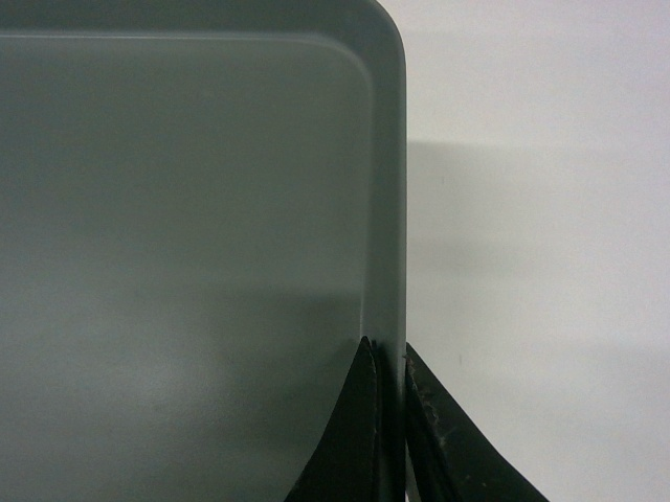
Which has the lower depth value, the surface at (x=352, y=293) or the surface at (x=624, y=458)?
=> the surface at (x=352, y=293)
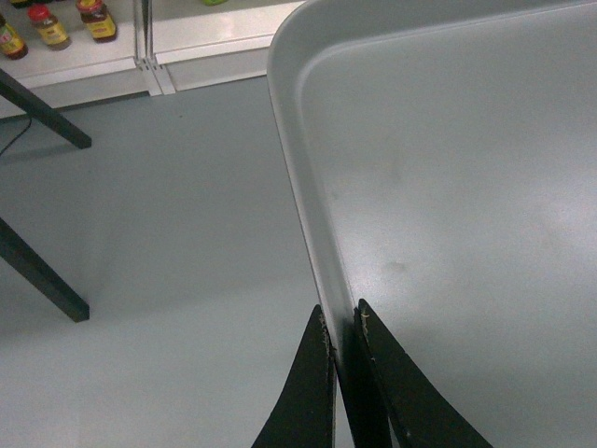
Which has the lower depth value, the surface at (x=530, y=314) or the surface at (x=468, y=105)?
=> the surface at (x=530, y=314)
